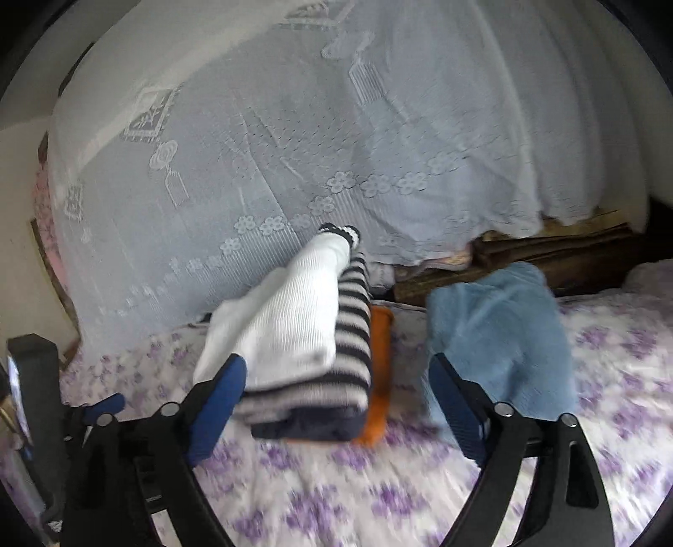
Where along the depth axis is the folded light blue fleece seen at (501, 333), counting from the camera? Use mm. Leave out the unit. 239
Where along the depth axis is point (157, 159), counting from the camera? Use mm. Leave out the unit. 434
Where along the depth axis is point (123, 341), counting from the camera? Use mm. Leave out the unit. 614
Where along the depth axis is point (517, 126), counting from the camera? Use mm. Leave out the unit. 278
